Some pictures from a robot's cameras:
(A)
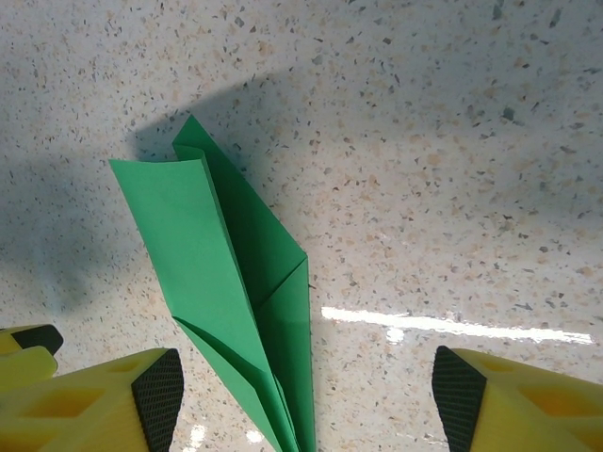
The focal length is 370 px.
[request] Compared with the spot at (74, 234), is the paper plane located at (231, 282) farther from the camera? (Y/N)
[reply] N
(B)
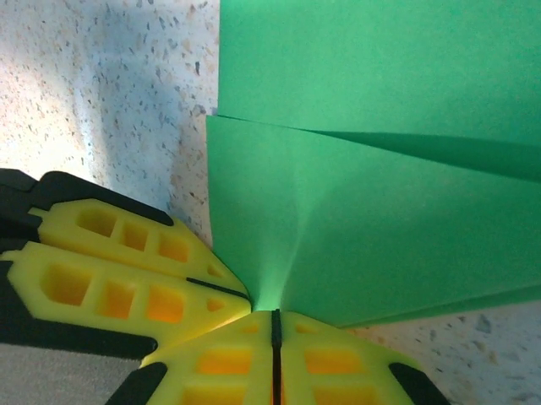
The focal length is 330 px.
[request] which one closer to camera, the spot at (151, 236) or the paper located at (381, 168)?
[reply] the paper located at (381, 168)
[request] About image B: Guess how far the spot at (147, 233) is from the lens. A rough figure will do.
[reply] 4 inches
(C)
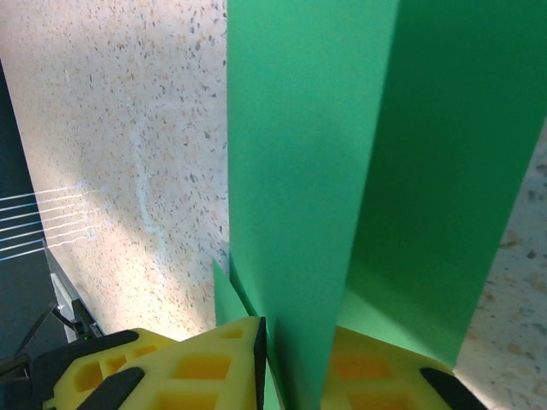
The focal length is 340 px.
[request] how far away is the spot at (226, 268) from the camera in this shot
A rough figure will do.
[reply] 6 inches
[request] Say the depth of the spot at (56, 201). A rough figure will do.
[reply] 17 inches
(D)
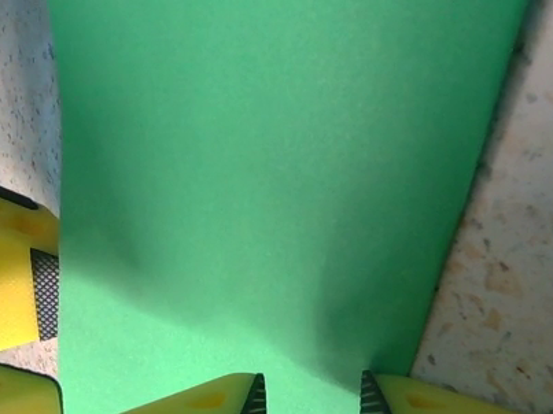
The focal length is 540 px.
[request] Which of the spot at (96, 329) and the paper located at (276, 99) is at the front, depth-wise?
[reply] the paper located at (276, 99)
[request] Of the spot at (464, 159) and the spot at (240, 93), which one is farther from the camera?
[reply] the spot at (240, 93)
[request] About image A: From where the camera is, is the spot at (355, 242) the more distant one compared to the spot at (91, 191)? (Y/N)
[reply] N
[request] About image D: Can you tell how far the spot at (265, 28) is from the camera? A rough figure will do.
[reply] 3 inches
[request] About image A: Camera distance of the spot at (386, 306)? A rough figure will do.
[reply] 6 inches
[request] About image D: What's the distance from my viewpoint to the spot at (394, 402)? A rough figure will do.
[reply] 3 inches
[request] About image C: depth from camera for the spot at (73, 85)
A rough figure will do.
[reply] 10 inches
